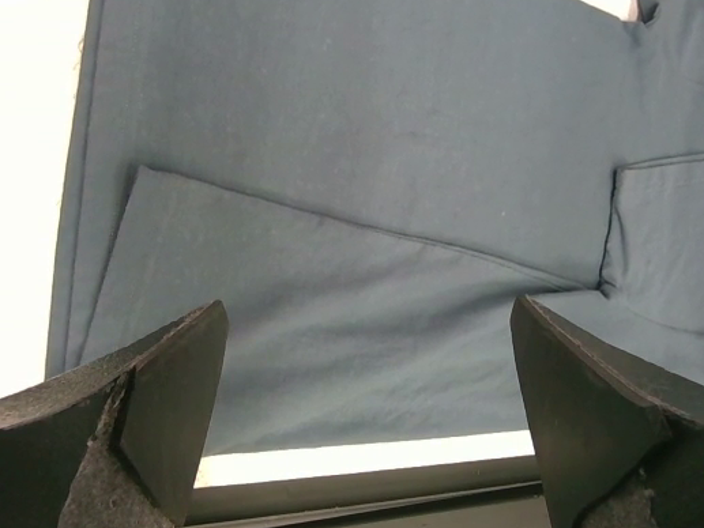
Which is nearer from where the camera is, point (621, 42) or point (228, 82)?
point (228, 82)

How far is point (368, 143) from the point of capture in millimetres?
328

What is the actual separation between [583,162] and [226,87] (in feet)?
0.937

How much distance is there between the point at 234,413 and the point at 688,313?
1.472ft

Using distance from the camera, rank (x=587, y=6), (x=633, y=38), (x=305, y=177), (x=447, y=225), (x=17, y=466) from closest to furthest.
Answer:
(x=17, y=466)
(x=305, y=177)
(x=447, y=225)
(x=587, y=6)
(x=633, y=38)

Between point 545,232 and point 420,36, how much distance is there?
0.178 m

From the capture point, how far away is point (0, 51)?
0.239m

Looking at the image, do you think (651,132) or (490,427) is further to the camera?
(651,132)

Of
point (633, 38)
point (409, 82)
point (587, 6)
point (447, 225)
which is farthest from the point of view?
point (633, 38)

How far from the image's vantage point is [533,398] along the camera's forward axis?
0.127 m

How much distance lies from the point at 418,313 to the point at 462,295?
3.8cm

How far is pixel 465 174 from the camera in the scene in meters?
0.365

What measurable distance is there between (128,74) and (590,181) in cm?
34.5

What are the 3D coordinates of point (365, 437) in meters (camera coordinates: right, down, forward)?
(0.009, 0.116, 0.360)

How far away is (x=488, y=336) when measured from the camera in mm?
396

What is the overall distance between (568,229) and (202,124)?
0.956 ft

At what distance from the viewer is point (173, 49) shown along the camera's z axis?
271mm

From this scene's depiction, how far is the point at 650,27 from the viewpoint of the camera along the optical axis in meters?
0.430

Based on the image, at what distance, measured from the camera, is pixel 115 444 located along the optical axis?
0.087m

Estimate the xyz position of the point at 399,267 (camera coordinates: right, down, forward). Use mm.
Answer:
(32, 2, 352)

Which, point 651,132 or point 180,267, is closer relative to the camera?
point 180,267

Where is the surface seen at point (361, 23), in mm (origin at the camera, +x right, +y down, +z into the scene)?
(6, -145, 315)

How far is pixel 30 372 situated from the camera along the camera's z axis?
0.265m
